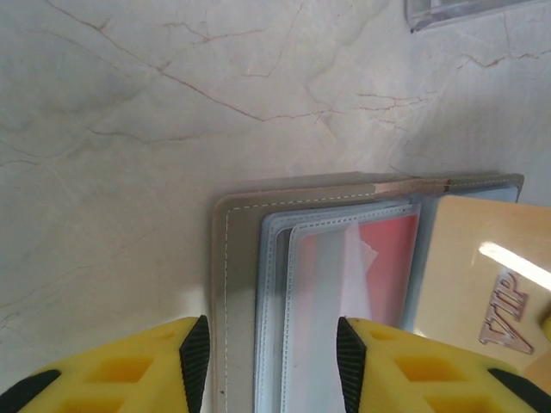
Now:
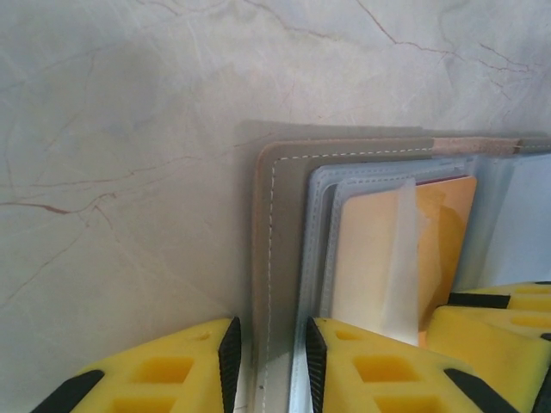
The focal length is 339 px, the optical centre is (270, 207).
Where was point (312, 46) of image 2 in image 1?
[176, 149]
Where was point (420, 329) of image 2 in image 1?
hidden
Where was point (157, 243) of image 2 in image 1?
[70, 337]
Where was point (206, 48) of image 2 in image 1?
[72, 181]
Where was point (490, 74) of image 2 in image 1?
[377, 115]
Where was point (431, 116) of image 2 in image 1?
[321, 169]
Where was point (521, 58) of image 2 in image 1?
[409, 92]
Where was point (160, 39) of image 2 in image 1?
[27, 186]
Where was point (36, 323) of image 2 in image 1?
out of view
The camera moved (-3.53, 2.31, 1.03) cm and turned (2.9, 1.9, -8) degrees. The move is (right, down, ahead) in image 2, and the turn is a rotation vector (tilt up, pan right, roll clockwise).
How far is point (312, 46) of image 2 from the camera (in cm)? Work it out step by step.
Match in image 1: (176, 149)
Lens distortion: small
Corrected for the turn = (176, 149) rotated by (-2.9, -1.9, 8) degrees = (172, 153)
Shift in x = 172 - 312 = -140 px
Pixels from centre = 172 - 270 = -98 px
Depth = (focal length * move right - pixels from centre * move ahead) / shift = (339 * (-3.53) - (-98) * 1.03) / (-140) = (-1196.67 - (-100.94)) / (-140) = -1095.73 / (-140) = 7.8 cm
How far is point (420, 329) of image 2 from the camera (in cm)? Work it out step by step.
Match in image 1: hidden, so can't triangulate
Depth ≈ 11.6 cm
